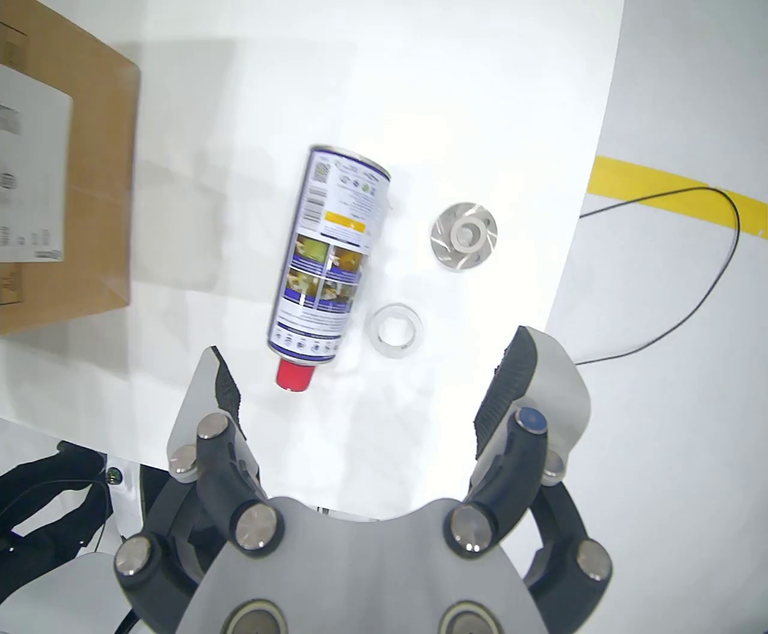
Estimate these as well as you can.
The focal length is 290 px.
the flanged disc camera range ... 10.6 inches
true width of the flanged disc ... 2.3 inches
